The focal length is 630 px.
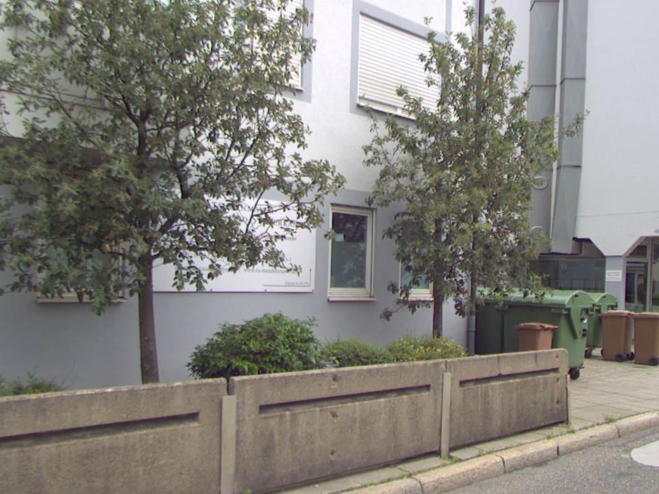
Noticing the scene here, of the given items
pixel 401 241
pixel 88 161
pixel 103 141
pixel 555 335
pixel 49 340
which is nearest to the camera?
pixel 103 141

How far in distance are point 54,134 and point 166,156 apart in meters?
1.16

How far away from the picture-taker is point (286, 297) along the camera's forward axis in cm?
877

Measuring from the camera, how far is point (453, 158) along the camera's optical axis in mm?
9004

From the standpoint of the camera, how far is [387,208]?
32.9ft

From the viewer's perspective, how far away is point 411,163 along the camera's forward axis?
8473 millimetres

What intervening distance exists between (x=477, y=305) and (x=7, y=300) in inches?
272

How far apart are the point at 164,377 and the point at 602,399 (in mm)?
5481

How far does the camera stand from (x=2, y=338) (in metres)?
6.47

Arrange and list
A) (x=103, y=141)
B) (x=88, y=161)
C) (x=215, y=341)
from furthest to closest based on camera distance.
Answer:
(x=215, y=341) → (x=88, y=161) → (x=103, y=141)

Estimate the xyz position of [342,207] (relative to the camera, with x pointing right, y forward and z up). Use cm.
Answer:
(20, 955, 57)

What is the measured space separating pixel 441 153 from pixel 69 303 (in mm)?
5249

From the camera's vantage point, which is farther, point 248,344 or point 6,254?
point 248,344

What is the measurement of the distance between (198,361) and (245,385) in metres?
0.52

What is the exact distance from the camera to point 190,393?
24.7 ft

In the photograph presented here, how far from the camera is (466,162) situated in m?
9.18

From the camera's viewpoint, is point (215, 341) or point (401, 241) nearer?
point (215, 341)

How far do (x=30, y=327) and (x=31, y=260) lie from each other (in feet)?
3.68

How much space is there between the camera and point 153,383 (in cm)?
747

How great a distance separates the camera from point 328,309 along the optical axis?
923 cm

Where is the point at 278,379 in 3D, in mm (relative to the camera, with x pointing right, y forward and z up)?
(-498, 6113, -1250)

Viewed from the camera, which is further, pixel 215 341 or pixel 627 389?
pixel 627 389

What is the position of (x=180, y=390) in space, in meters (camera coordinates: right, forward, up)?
(-1.82, 7.63, -1.69)
